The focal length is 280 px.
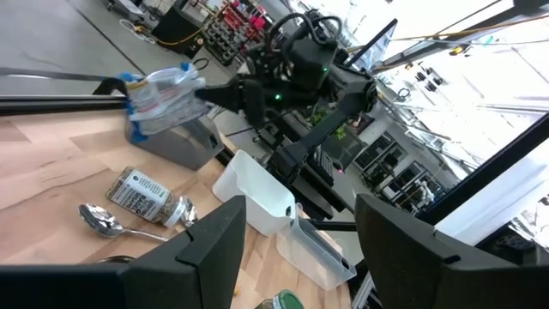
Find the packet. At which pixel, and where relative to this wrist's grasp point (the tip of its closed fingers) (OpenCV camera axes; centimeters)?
[163,98], offset (-18.6, -11.0, 31.9)

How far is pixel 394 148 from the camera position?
15.653 ft

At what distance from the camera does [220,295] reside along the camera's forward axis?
0.243 ft

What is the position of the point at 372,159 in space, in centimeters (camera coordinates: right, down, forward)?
(168.8, 3.6, 489.8)

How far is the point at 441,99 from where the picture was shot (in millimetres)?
4491

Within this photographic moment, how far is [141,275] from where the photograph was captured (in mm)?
40

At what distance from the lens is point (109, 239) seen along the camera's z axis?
1.175 feet

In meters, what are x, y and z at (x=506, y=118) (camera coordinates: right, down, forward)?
(3.374, -0.575, 4.040)

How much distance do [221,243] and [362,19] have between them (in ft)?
15.917

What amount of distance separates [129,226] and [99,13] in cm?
401.7

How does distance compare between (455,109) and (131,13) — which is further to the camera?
(455,109)

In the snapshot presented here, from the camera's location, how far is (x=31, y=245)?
290mm

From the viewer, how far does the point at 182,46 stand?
4467 millimetres

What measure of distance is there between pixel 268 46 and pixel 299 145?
1.132ft

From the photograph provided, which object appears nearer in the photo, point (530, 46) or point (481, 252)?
point (481, 252)

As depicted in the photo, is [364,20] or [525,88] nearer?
[525,88]

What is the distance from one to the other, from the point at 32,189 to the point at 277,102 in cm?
35.3

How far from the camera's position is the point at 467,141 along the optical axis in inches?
172.61
